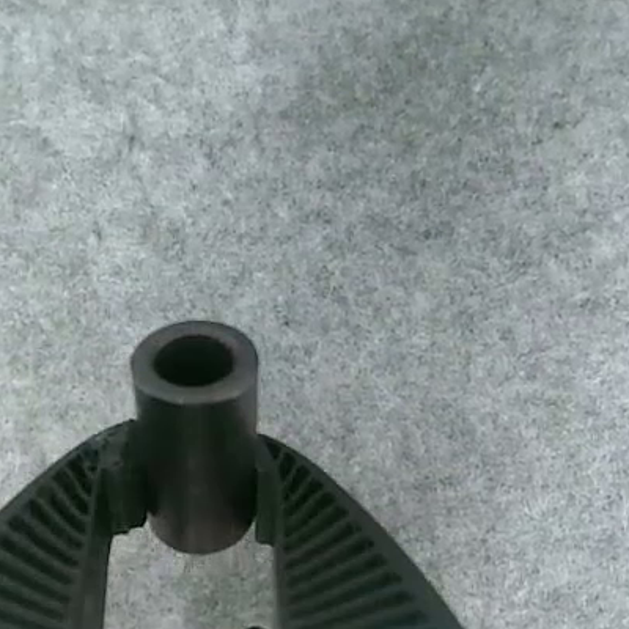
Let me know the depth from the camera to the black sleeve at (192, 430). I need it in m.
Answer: ~0.113 metres
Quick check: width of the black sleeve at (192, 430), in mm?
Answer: ~20 millimetres
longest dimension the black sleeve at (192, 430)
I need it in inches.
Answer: ~1.7 inches
